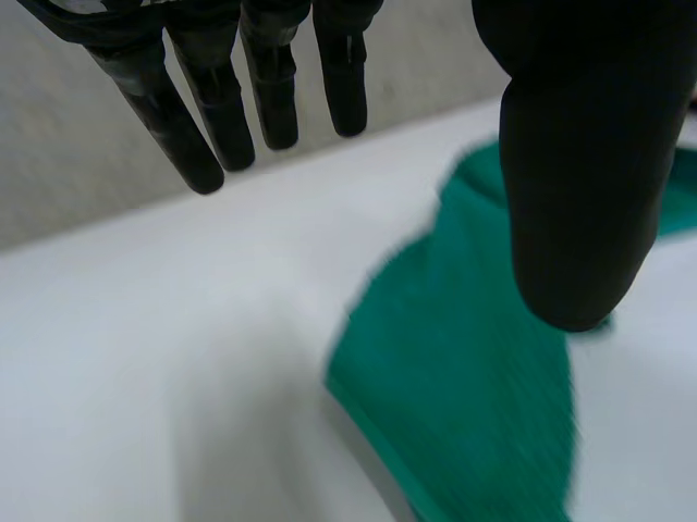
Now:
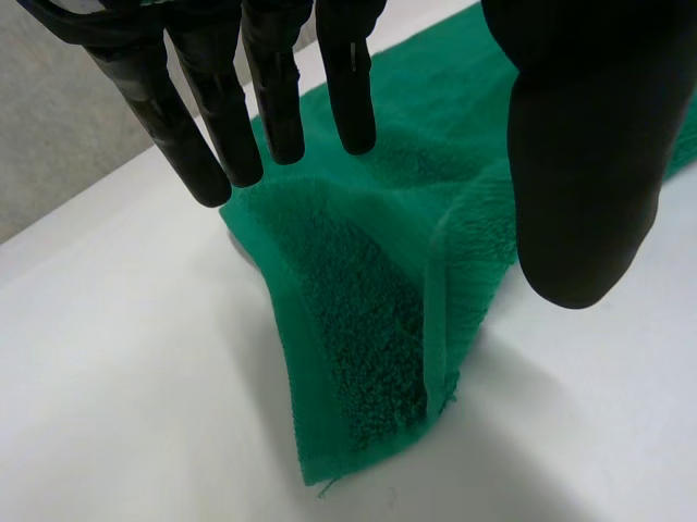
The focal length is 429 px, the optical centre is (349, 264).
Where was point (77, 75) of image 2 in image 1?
[60, 136]
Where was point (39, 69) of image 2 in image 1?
[27, 124]
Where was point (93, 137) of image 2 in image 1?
[57, 188]
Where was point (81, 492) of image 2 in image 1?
out of view
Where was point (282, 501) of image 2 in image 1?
out of view
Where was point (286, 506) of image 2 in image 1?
out of view
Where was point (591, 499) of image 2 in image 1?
out of view
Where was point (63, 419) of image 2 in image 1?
out of view
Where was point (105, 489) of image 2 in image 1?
out of view
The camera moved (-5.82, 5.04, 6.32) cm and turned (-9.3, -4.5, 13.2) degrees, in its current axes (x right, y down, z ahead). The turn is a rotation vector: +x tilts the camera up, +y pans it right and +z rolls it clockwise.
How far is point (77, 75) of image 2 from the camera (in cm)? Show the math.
Match in image 1: (60, 136)
Lens distortion: small
With the camera's turn undone = (60, 136) rotated by (9.3, 4.5, -13.2) degrees = (65, 133)
Disparity in y = 133 - 75 = 58 px
Pixels from centre = 133 - 264 = -131 px
Depth = (focal length * move down - pixels from centre * move ahead) / disparity = (429 * 5.04 - (-131) * 6.32) / 58 = (2162.16 - (-827.92)) / 58 = 2990.08 / 58 = 51.6 cm
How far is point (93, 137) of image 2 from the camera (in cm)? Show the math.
Match in image 1: (57, 188)
Lens distortion: small
With the camera's turn undone = (57, 188) rotated by (9.3, 4.5, -13.2) degrees = (79, 185)
Disparity in y = 185 - 137 = 48 px
Pixels from centre = 185 - 264 = -79 px
Depth = (focal length * move down - pixels from centre * move ahead) / disparity = (429 * 5.04 - (-79) * 6.32) / 48 = (2162.16 - (-499.28)) / 48 = 2661.44 / 48 = 55.4 cm
